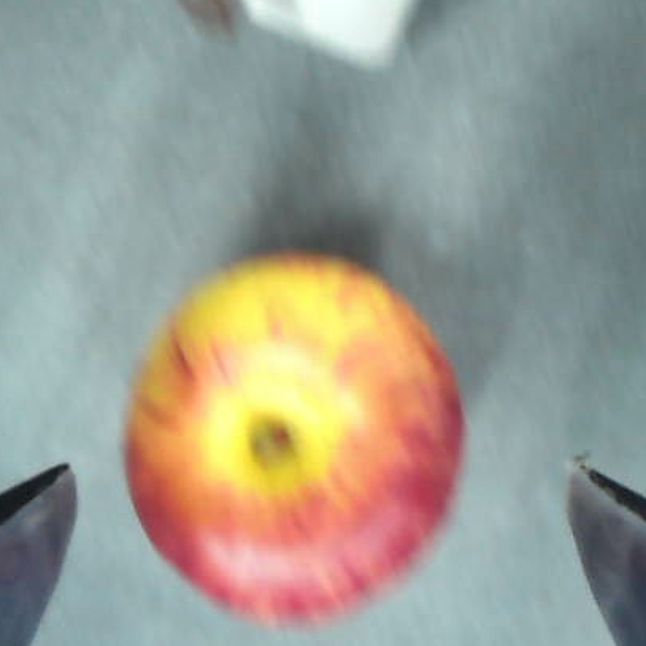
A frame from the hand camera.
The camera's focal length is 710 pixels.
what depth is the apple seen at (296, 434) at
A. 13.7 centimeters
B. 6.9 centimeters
A
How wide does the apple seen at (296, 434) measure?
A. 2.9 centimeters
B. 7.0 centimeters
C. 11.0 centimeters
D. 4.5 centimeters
B
